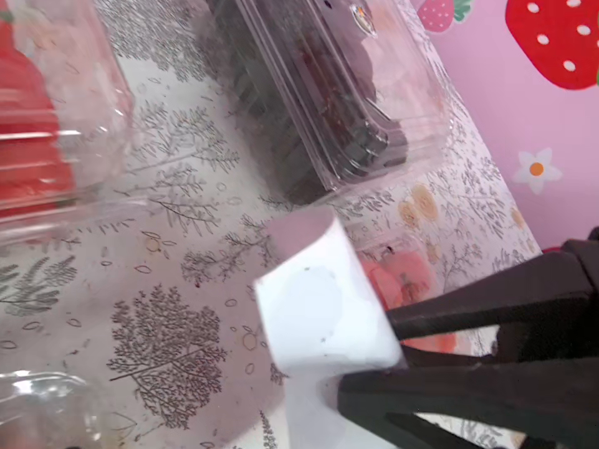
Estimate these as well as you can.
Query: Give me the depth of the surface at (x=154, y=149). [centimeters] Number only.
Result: 23.4
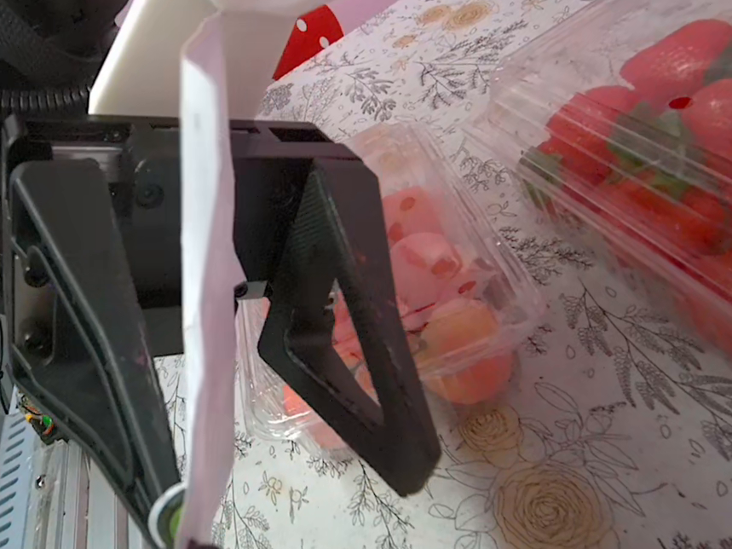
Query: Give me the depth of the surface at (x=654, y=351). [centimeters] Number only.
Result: 30.2
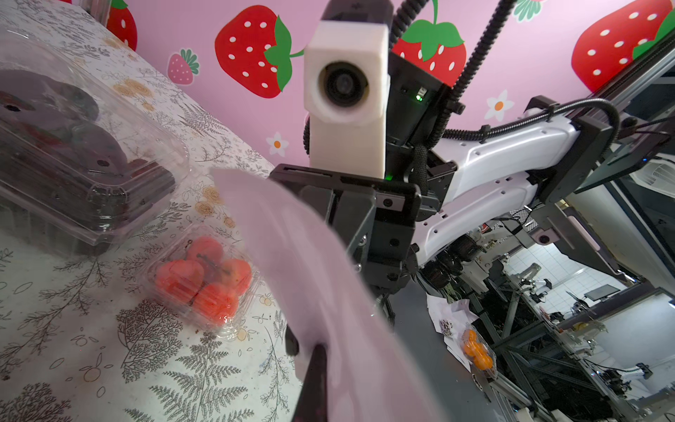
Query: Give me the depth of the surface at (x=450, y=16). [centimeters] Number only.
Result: 46.9
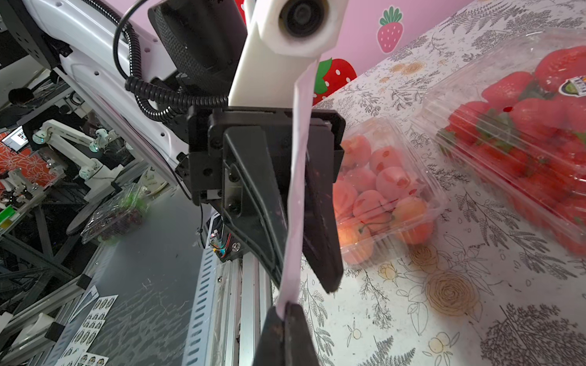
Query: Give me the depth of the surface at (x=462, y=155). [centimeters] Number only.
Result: 28.0
